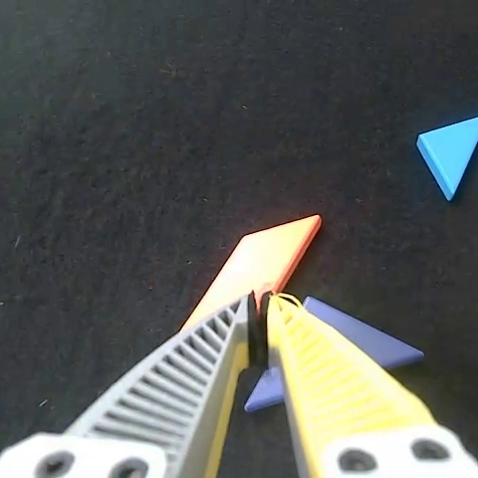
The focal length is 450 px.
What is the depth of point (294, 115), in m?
0.232
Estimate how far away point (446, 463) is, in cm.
7.4
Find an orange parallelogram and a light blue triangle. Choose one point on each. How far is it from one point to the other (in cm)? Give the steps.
Orange parallelogram: at (267, 259), depth ≈ 19.1 cm
Light blue triangle: at (452, 151), depth ≈ 20.2 cm
Difference across the image ≈ 9.5 cm
Depth difference = 20.2 - 19.1 = 1.1 cm
Total distance = sqrt(difference across the image^2 + depth difference^2) = sqrt(9.5^2 + 1.1^2) = 9.6 cm
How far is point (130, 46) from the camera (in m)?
0.276
